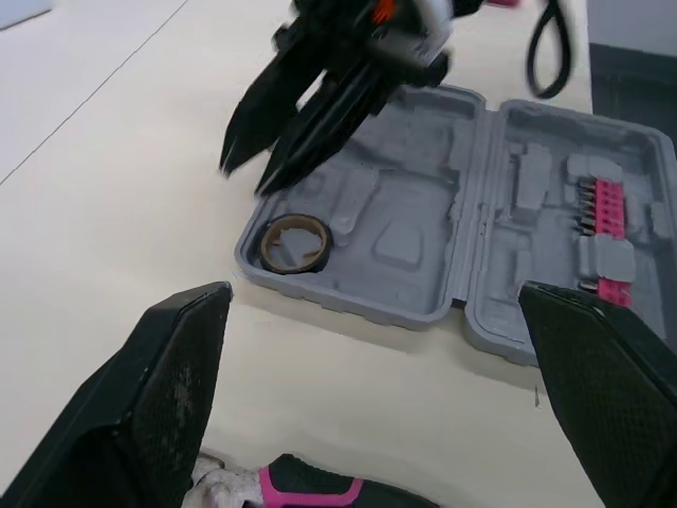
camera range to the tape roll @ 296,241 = 9.6 inches
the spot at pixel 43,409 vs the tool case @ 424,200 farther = the tool case @ 424,200
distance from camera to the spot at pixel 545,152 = 10.9 inches
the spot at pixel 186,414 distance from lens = 2.9 inches
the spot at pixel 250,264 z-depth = 9.2 inches
